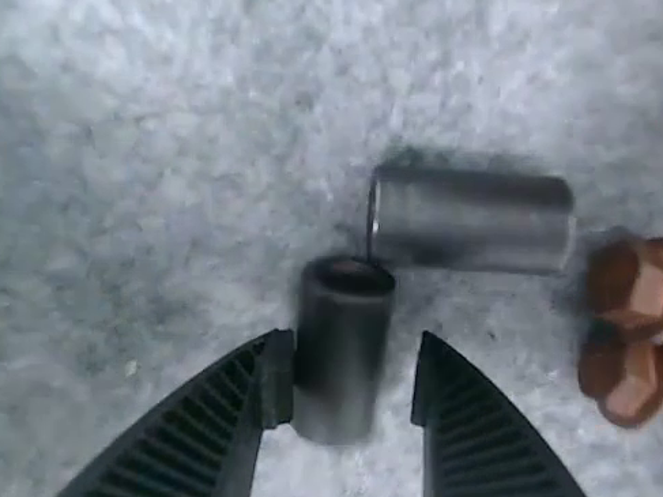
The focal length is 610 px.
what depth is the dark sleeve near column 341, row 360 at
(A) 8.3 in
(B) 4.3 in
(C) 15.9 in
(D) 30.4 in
B
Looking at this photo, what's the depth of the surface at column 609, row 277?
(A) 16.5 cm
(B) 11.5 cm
B
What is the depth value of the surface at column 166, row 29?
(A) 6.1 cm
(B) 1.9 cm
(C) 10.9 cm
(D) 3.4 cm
C
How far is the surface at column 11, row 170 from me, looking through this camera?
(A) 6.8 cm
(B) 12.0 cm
B
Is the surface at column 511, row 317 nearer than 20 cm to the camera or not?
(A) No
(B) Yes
B
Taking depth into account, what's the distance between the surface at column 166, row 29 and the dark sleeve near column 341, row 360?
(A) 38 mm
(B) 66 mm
B
